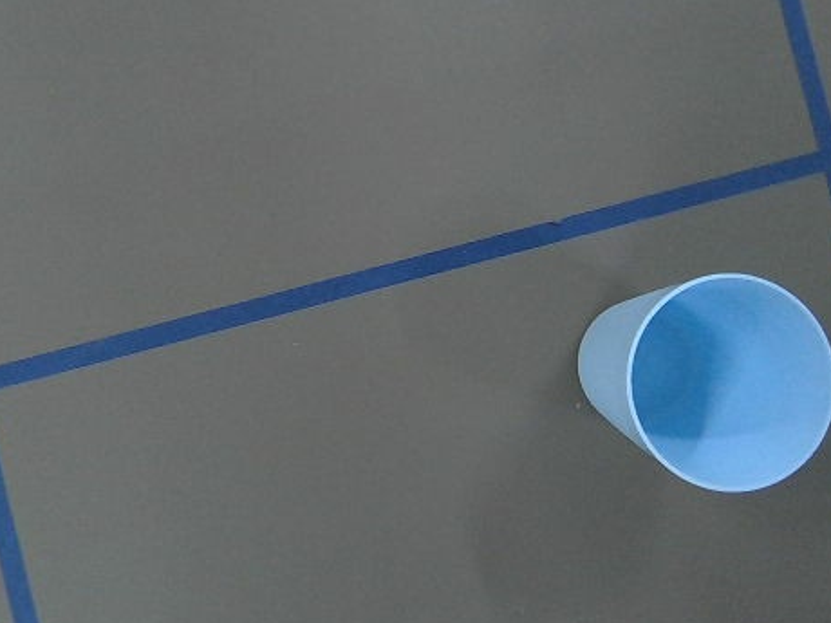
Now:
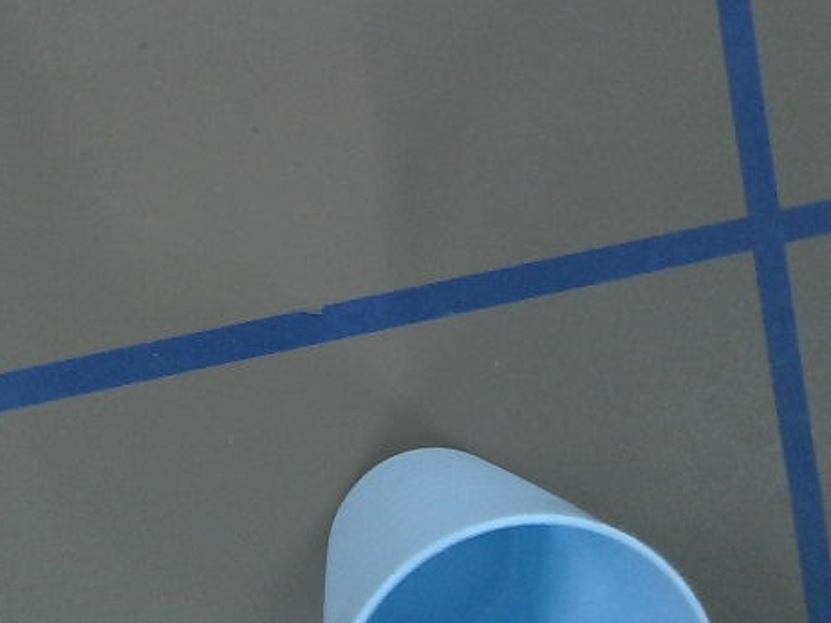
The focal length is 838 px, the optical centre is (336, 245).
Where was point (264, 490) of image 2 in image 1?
[535, 332]
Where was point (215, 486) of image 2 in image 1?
[506, 330]
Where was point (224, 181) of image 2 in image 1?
[500, 147]
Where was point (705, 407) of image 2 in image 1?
[805, 271]
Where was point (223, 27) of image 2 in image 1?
[493, 59]
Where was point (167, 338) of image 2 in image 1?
[472, 241]
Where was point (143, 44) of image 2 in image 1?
[449, 72]
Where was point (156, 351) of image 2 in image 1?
[466, 249]
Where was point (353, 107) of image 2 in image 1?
[571, 99]
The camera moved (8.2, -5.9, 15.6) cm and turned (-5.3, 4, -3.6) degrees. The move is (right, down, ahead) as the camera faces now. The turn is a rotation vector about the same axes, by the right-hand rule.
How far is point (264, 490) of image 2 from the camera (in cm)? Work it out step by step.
In image 1: (535, 332)
Lens distortion: small
Corrected for the turn = (535, 332) rotated by (5.3, -4, 3.6) degrees = (470, 264)
Disparity in y = 264 - 490 = -226 px
Pixels from centre = 264 - 245 = 19 px
Depth = (focal length × move down - pixels from centre × move ahead) / disparity = (838 × (-5.9) - 19 × 15.6) / (-226) = (-4944.2 - 296.4) / (-226) = -5240.6 / (-226) = 23.2 cm
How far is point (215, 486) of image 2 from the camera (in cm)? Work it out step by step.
In image 1: (506, 330)
Lens distortion: small
Corrected for the turn = (506, 330) rotated by (5.3, -4, 3.6) degrees = (442, 260)
Disparity in x = 442 - 215 = 227 px
Pixels from centre = 442 - 336 = 106 px
Depth = (focal length × move right - pixels from centre × move ahead) / disparity = (838 × 8.2 - 106 × 15.6) / 227 = (6871.6 - 1653.6) / 227 = 5218 / 227 = 23.0 cm
